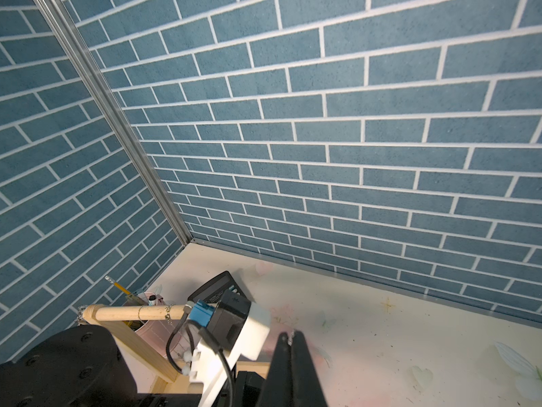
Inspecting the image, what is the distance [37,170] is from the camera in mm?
531

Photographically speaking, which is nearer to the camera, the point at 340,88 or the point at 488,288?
the point at 340,88

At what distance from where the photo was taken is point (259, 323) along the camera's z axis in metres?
0.181

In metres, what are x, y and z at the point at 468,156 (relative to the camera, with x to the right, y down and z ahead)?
(0.301, -0.066, 0.330)

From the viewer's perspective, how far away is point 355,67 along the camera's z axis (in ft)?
1.104

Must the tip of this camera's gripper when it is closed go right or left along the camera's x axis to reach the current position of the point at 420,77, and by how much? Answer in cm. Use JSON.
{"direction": "right", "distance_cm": 20.0}

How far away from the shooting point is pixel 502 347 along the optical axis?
399 millimetres

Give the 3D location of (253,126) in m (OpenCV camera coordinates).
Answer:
(-0.034, -0.146, 0.476)

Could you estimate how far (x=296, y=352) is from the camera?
78mm

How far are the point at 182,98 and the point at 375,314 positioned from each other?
623 mm

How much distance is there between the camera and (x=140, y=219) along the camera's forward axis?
0.731 m

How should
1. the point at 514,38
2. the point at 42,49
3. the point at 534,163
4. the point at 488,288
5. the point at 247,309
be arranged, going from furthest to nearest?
the point at 42,49, the point at 488,288, the point at 534,163, the point at 514,38, the point at 247,309

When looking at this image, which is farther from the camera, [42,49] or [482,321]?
[42,49]

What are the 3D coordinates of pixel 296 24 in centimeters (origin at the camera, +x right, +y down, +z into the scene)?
(3.9, -24.5, 34.2)

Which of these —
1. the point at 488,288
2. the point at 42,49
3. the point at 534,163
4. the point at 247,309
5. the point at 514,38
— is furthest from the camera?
the point at 42,49

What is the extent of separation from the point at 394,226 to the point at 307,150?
0.232 meters

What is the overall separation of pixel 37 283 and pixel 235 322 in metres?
0.621

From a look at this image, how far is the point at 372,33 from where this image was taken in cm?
30.6

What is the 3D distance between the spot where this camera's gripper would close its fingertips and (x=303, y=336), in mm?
9

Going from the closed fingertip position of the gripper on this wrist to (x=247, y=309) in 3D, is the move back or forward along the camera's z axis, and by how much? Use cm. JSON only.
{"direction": "forward", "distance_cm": 9.3}

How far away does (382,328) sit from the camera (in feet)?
1.550

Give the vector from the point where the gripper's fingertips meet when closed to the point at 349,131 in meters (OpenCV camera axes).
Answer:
(0.131, -0.169, 0.299)

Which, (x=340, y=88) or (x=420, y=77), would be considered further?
(x=340, y=88)

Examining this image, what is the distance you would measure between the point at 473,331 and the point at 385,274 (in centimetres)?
18.9

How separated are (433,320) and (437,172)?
1.012 ft

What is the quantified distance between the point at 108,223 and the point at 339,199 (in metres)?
0.622

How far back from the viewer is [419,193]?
395mm
